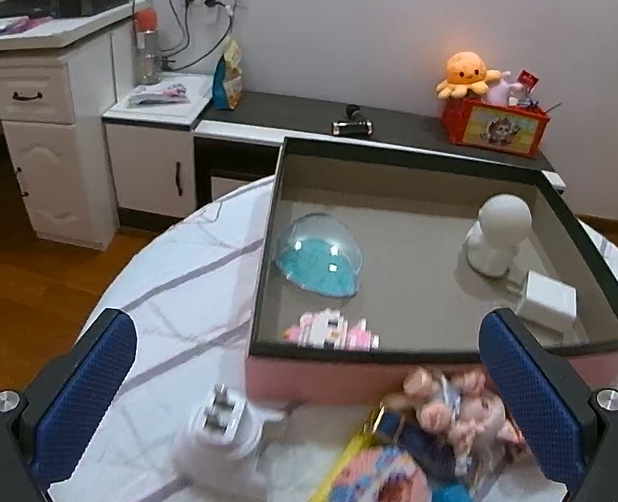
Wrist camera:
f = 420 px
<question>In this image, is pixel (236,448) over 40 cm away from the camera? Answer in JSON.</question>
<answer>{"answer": false}</answer>
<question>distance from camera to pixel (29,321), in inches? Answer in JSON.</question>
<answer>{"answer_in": 40.7}</answer>
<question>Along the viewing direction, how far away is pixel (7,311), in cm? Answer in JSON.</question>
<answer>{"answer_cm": 103.4}</answer>
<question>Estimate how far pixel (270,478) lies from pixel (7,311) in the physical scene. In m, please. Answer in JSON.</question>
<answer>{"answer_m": 1.225}</answer>
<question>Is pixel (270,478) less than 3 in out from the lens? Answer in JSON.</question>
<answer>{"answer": false}</answer>
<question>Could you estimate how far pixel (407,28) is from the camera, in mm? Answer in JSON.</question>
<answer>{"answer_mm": 1237}</answer>
